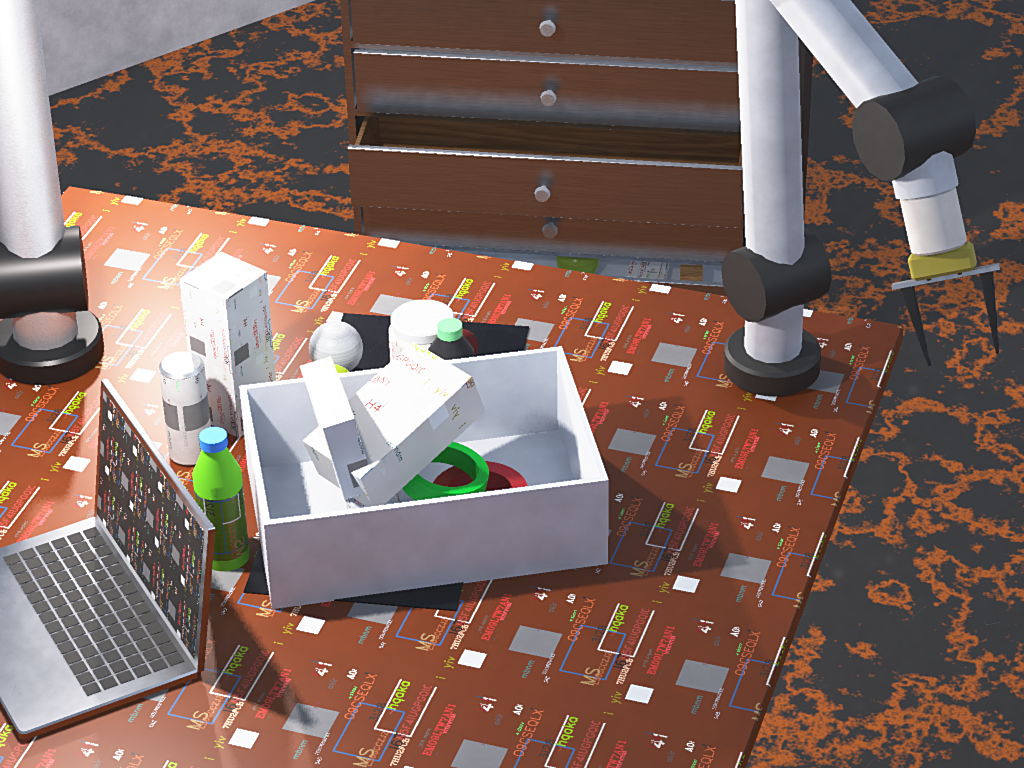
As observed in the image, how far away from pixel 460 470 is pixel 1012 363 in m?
2.03

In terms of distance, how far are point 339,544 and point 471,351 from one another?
14.38 inches

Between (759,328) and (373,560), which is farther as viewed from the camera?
(759,328)

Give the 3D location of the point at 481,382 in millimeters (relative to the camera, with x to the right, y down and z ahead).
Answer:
(-36, -2, 3128)

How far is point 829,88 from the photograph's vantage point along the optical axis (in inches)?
222.24

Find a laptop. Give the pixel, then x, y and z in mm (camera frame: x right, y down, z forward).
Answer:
(107, 590), at (-449, 229, 2951)

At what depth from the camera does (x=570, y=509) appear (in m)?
2.94

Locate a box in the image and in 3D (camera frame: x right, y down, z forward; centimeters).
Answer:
[403, 422], at (-12.0, 4.3, 295.1)

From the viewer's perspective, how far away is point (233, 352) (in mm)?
3123

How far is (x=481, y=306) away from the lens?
341.1cm

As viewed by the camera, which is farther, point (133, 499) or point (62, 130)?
point (62, 130)

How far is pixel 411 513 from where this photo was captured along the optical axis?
2897 millimetres

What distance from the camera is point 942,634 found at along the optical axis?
4233 millimetres

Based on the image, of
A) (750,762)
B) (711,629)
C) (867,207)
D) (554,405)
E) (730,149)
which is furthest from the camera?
(867,207)

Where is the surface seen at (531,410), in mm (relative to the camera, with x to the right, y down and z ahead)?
(23, 32, 3166)

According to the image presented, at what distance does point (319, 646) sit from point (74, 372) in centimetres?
60.1

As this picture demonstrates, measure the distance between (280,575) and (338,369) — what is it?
0.37m

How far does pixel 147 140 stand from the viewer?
552.3 centimetres

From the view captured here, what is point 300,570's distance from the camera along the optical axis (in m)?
2.91
